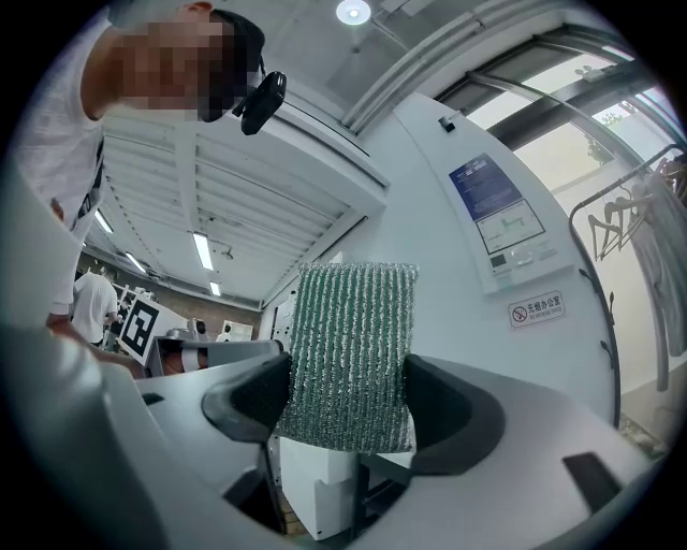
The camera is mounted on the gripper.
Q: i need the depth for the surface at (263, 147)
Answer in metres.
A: Close to 0.988m.
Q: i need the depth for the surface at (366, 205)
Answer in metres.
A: Close to 1.489m.
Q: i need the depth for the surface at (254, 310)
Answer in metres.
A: Close to 4.717m.
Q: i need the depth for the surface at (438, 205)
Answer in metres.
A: Close to 0.988m.
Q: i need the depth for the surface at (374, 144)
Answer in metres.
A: Close to 2.164m.
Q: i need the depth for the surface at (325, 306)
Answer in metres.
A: Close to 0.094m.
